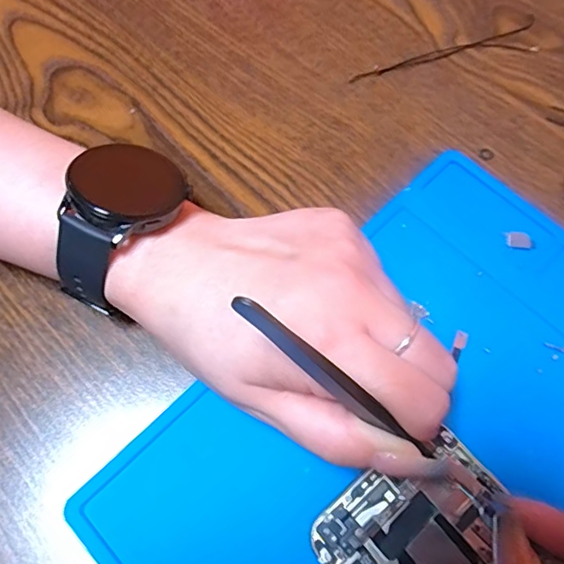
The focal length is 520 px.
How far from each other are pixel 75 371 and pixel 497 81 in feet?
0.822

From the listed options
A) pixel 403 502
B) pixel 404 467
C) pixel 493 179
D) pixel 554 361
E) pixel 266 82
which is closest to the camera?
pixel 404 467

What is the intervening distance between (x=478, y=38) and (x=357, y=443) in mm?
237

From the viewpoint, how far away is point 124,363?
211 mm

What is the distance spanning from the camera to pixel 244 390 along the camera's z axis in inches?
6.49

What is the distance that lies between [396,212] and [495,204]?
0.046 m

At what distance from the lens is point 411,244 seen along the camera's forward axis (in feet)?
0.756

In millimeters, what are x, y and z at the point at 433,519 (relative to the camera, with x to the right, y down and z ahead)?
(55, 86, 186)

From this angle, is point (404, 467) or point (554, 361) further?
point (554, 361)

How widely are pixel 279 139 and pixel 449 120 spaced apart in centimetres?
8.7

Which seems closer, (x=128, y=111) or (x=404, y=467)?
(x=404, y=467)

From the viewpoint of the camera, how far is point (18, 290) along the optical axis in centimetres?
22.3

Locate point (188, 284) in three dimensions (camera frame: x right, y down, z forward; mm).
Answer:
(-32, 1, 176)

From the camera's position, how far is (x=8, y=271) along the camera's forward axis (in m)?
0.227

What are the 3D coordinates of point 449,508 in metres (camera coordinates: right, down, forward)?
(0.059, 0.080, 0.184)

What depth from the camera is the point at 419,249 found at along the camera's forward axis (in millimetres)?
230

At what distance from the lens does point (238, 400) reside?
167 mm

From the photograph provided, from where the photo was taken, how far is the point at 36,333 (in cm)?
21.6

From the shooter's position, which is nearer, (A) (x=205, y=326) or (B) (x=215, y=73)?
(A) (x=205, y=326)

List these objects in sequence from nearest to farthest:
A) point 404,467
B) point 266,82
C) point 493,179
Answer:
point 404,467, point 493,179, point 266,82

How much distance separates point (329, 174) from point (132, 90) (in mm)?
112

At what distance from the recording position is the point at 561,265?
0.226 meters

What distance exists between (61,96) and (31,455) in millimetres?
175
